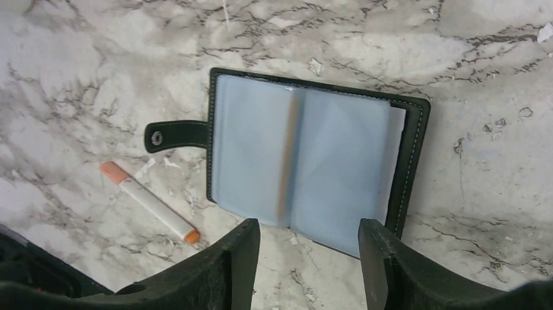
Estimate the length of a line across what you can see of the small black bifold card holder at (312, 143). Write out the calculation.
True size ≈ 9.9 cm
Opposite edges: (264, 222), (297, 79)
Size in the image = √((297 - 264)² + (222 - 79)²) = 147 px
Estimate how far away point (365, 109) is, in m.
0.182
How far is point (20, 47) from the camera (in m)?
0.333
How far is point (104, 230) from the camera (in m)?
0.347
